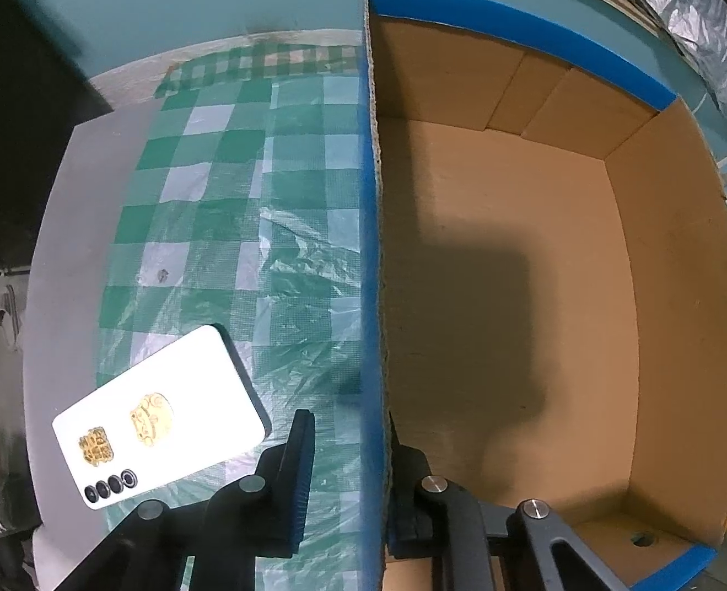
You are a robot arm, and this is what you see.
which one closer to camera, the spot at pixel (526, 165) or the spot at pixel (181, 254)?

The spot at pixel (181, 254) is closer to the camera.

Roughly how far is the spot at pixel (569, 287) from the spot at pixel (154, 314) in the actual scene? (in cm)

approx 27.3 cm

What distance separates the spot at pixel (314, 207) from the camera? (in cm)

I'd say 20.1 cm.

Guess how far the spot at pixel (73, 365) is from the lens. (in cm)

The depth is 16.8 cm.

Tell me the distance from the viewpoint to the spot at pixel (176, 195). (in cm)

Around 19.8 cm.

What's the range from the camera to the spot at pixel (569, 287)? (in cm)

It's about 20.3 cm away.

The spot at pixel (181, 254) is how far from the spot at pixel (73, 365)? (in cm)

11.5 cm

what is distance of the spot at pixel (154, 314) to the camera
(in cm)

Around 18.1 cm.

